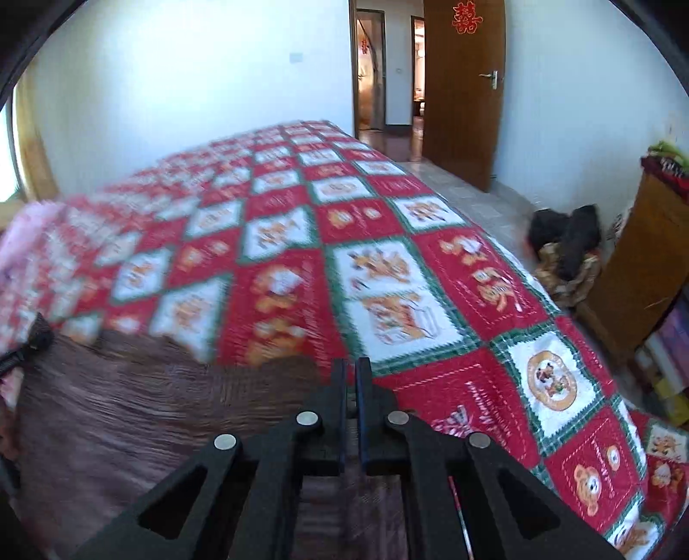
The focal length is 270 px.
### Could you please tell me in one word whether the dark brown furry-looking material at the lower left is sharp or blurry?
Blurry

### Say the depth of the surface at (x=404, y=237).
~27.6 centimetres.

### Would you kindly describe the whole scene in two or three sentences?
This looks like a bedroom, with a large surface covered by a red, white and green patchwork-patterned cloth decorated with teddy bears. Beyond it, a brown door with a red decoration stands open onto a hallway, and dark items are piled beside a wooden piece of furniture on the right. Black gripper fingers and a dark brown, furry-looking material appear in the foreground.

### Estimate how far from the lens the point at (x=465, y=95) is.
~149.0 centimetres.

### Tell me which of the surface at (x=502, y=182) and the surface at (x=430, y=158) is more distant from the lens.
The surface at (x=430, y=158).

